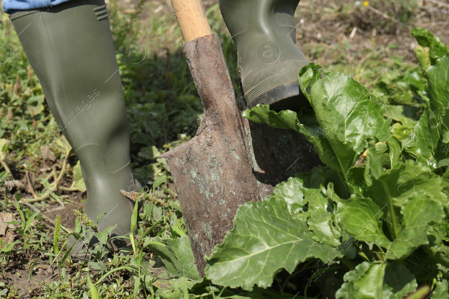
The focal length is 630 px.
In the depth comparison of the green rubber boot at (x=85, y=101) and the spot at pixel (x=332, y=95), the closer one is the spot at pixel (x=332, y=95).
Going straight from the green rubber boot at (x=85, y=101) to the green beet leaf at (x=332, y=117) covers 0.36 m.
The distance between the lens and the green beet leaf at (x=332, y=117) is 0.73 m.
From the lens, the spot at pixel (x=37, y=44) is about 0.88 m away.
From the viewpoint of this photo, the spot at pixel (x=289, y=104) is 0.82 m away.
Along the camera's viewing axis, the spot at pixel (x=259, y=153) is 0.88 m out.
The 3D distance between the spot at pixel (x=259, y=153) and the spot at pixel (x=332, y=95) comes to 0.17 m.
